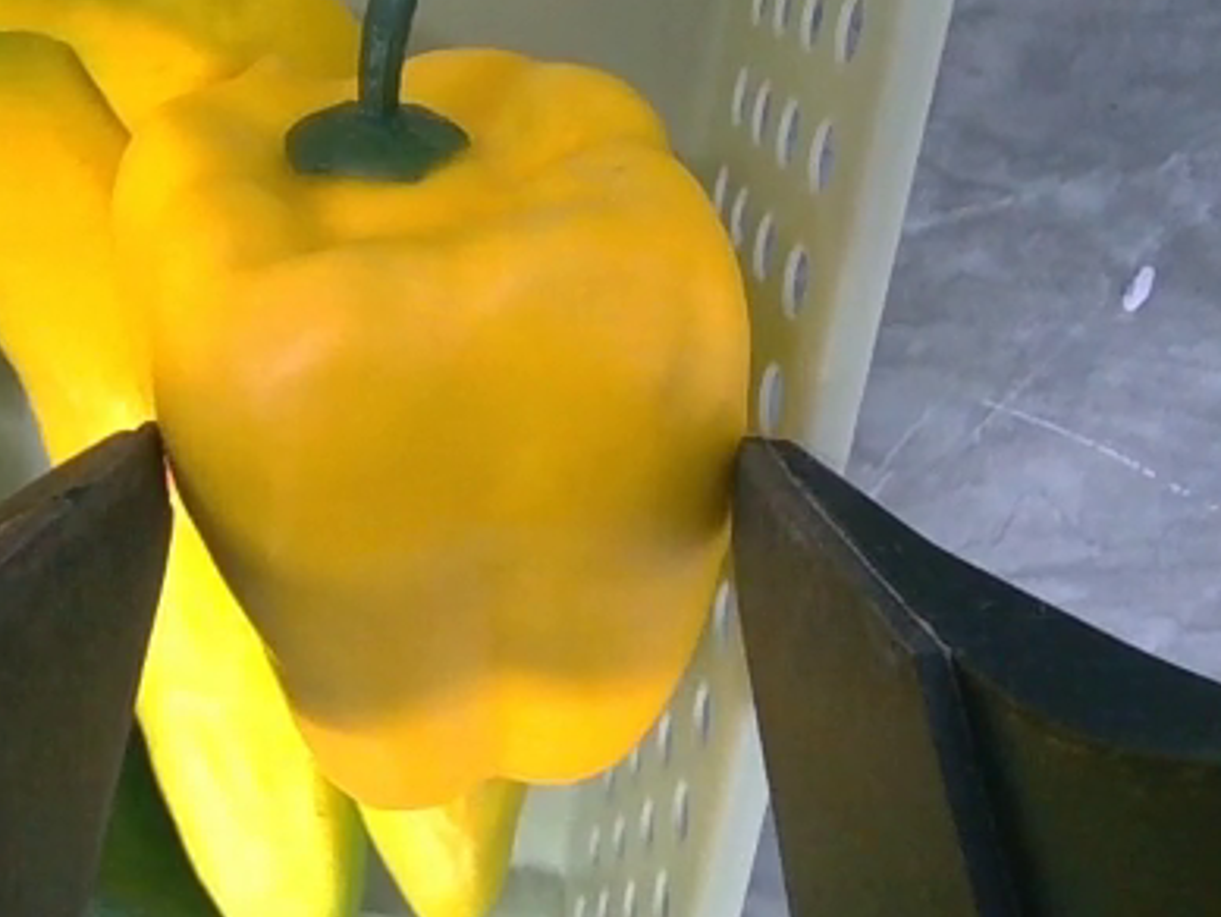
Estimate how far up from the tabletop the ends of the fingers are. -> 87 mm.
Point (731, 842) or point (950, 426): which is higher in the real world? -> Point (731, 842).
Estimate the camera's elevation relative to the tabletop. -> 226 mm.
